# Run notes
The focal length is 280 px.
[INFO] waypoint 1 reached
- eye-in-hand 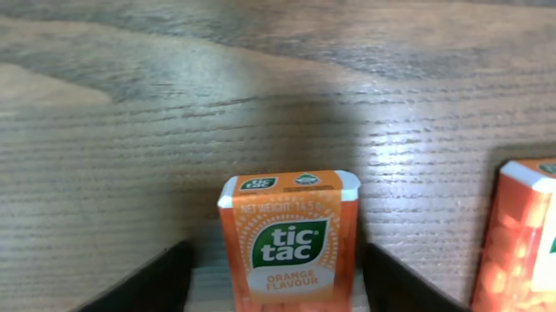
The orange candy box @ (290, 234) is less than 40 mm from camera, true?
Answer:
no
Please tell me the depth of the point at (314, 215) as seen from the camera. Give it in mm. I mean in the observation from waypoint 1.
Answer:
77 mm
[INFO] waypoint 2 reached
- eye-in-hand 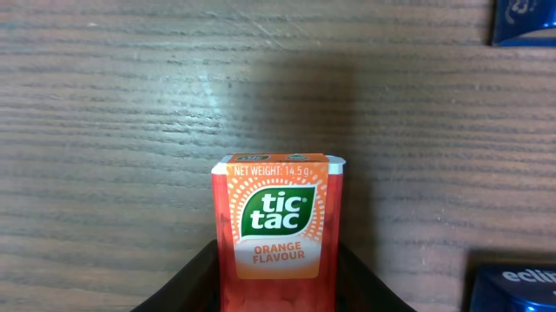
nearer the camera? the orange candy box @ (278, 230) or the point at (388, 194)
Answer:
the orange candy box @ (278, 230)
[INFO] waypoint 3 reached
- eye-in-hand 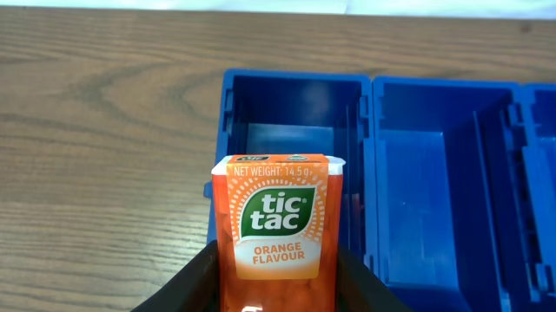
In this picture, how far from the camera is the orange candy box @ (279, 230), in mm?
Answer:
77 mm
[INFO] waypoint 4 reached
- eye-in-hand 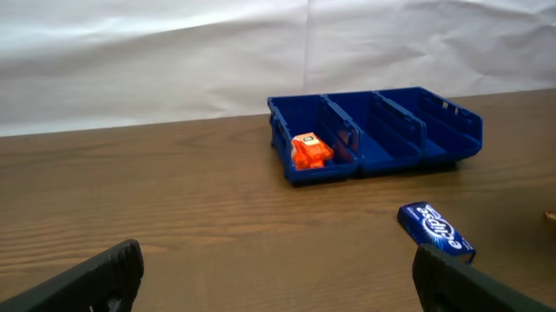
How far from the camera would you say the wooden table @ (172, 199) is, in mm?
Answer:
382 mm
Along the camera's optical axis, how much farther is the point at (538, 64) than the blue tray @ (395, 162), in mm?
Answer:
286 mm
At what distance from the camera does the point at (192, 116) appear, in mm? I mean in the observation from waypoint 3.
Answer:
270 mm
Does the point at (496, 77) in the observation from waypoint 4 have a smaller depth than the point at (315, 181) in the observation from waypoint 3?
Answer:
no
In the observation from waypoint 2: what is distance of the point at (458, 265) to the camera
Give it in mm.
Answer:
102 mm
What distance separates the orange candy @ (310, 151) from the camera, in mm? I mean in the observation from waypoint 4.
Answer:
409 mm
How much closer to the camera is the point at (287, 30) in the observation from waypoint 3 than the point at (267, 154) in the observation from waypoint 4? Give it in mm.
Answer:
189 mm
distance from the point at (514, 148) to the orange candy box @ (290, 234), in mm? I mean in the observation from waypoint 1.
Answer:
75 mm
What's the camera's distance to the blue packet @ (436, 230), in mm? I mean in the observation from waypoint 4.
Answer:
299 mm
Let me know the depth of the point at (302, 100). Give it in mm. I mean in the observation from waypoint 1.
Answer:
82 mm
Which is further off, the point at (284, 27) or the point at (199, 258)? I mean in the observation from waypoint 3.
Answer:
the point at (284, 27)
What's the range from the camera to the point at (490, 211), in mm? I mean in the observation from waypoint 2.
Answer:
99 mm
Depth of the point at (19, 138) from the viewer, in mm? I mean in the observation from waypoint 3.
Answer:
266 mm
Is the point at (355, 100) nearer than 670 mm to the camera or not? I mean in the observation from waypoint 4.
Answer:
yes
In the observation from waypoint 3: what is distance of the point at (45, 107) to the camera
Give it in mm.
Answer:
274 mm
